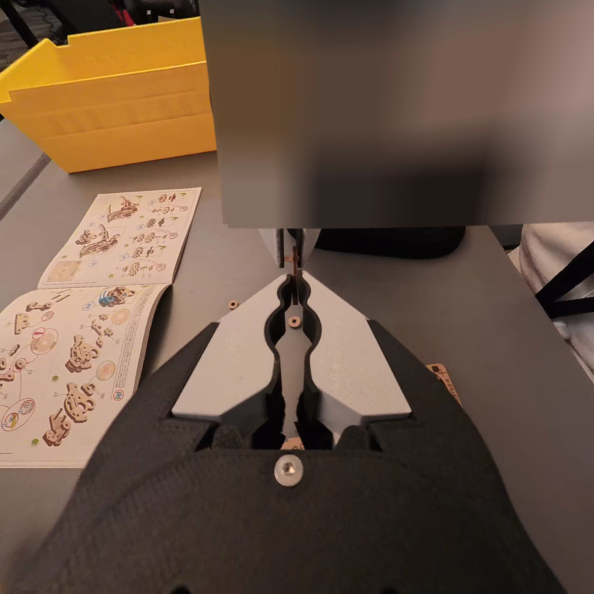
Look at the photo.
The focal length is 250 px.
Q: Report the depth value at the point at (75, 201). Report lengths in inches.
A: 13.0 in
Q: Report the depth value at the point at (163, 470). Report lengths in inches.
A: 2.0 in
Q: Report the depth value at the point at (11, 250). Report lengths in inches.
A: 11.4 in
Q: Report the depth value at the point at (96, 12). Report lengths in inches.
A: 33.1 in
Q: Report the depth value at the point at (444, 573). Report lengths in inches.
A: 1.5 in
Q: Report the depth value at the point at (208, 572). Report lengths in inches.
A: 1.5 in
